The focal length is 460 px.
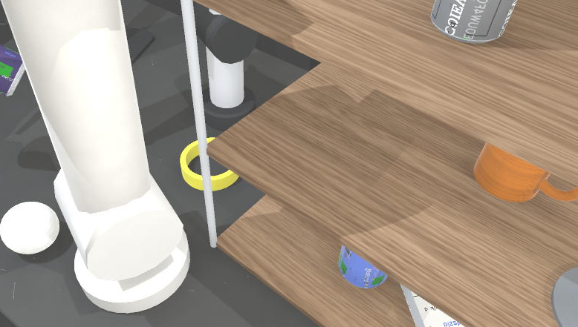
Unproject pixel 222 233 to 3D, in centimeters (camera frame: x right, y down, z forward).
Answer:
(-9.1, 9.5, 62.7)

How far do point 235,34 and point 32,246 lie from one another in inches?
15.28

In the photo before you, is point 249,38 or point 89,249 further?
point 249,38

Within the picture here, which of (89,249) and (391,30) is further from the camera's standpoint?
(89,249)

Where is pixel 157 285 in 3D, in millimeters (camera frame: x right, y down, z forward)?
(-154, 144, 539)

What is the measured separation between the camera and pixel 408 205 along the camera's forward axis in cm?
44.9

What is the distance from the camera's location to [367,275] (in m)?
0.55

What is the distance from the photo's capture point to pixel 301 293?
0.57 m

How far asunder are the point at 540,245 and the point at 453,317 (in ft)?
0.39

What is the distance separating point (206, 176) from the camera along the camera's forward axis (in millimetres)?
518

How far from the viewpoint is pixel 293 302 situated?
56.4 cm

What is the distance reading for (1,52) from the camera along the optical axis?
0.53 m

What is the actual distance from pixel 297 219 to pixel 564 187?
329 mm

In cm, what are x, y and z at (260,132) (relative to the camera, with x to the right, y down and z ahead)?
(-3.2, -3.5, 51.0)

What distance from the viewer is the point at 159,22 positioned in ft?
3.33

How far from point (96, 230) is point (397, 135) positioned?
333 mm

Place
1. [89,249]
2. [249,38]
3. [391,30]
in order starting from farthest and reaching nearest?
[249,38]
[89,249]
[391,30]

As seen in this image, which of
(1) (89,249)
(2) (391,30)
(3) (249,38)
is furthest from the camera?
(3) (249,38)

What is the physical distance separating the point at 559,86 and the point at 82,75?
33.4 centimetres

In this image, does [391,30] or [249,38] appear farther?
[249,38]

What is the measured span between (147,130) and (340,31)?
0.53 m

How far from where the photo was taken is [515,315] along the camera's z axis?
374mm

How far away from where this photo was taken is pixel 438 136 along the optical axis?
52.2cm
